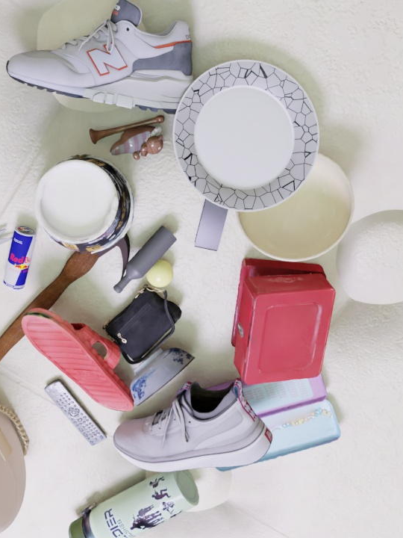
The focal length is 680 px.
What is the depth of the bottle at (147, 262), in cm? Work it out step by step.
Opposite edges: (171, 231), (115, 291)
Actual span across the line of sight ≈ 11.6 cm
Span in pixels = √((171 − 115)² + (291 − 231)²) = 82 px
Distance from the camera = focal length × actual span ÷ span in pixels = 680 × 11.6 ÷ 82 = 96.2 cm
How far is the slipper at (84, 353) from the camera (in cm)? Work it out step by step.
Opposite edges: (27, 312), (134, 406)
Actual span across the line of sight ≈ 21.5 cm
Span in pixels = √((134 − 27)² + (406 − 312)²) = 142 px
Distance from the camera = focal length × actual span ÷ span in pixels = 680 × 21.5 ÷ 142 = 103.0 cm
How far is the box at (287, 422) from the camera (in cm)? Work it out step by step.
Opposite edges: (250, 407), (325, 388)
Actual span across the line of sight ≈ 12.3 cm
Span in pixels = √((325 − 250)² + (407 − 388)²) = 77 px
Distance from the camera = focal length × actual span ÷ span in pixels = 680 × 12.3 ÷ 77 = 108.6 cm
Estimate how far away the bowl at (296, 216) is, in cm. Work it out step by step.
Opposite edges: (253, 246), (347, 177)
Actual span across the line of sight ≈ 15.5 cm
Span in pixels = √((347 − 253)² + (246 − 177)²) = 117 px
Distance from the camera = focal length × actual span ÷ span in pixels = 680 × 15.5 ÷ 117 = 90.1 cm
